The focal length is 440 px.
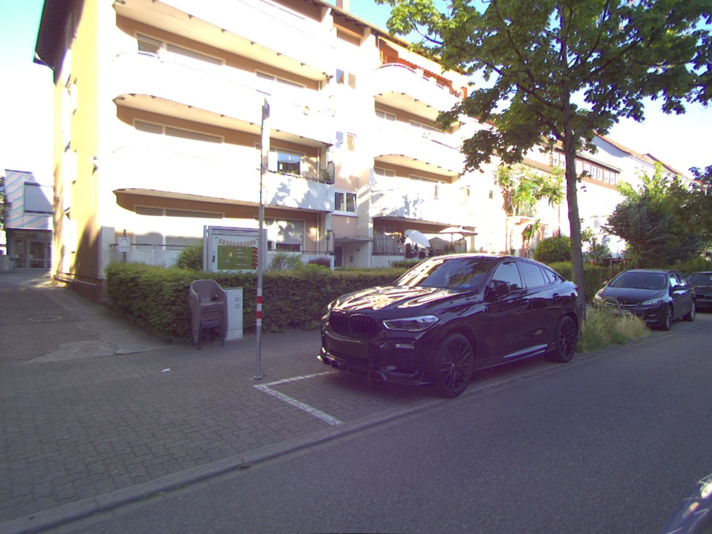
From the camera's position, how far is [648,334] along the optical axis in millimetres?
9664

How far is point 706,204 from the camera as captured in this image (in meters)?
19.3

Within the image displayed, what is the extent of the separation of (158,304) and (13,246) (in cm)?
3643

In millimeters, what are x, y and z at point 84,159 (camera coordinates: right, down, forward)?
(-9781, -3731, 15938)

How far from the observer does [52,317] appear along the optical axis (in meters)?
10.7

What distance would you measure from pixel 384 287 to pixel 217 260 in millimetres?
4798

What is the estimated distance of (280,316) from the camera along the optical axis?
31.4 feet

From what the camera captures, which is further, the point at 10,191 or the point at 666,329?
the point at 10,191

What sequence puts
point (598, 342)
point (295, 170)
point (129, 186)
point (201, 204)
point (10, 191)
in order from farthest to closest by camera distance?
point (10, 191)
point (295, 170)
point (201, 204)
point (129, 186)
point (598, 342)

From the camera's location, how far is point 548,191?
2900 cm

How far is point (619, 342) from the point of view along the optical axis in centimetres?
877

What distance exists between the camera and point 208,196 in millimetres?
15096

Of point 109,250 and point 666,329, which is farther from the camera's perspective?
point 109,250

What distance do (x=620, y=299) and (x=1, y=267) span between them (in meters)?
39.0

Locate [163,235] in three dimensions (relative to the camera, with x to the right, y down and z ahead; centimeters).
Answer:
(-654, -103, 1506)

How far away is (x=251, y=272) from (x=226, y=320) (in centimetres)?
147

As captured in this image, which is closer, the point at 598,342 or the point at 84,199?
the point at 598,342

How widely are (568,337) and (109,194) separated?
13.1 m

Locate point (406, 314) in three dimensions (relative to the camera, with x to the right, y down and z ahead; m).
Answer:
(0.58, 0.52, 5.01)

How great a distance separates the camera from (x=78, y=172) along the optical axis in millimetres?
16989

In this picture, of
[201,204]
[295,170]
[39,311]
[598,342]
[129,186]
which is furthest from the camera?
[295,170]

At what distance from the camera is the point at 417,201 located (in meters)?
20.7

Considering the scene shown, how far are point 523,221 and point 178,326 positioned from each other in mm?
25977
